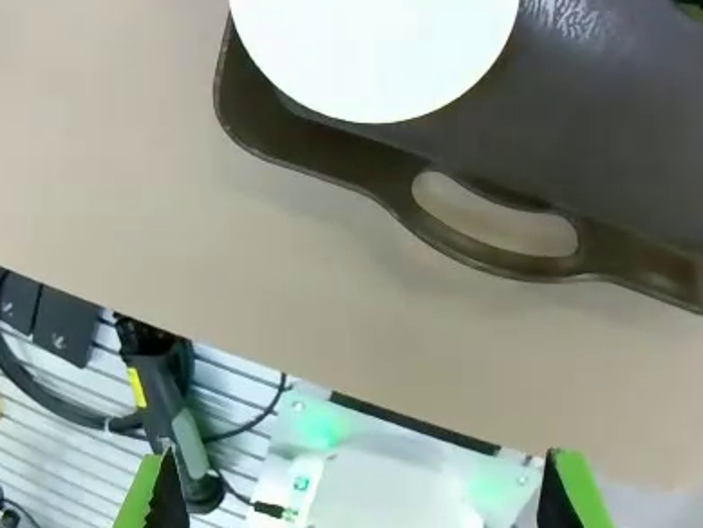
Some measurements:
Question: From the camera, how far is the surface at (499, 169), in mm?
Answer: 308 mm

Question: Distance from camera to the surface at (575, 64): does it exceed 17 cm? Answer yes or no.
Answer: yes

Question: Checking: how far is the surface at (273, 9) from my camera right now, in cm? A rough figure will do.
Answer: 24 cm

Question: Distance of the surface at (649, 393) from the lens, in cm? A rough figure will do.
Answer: 35 cm

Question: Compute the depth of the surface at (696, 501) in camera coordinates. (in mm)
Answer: 1439 mm

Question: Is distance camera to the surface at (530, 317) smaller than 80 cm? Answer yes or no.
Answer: yes

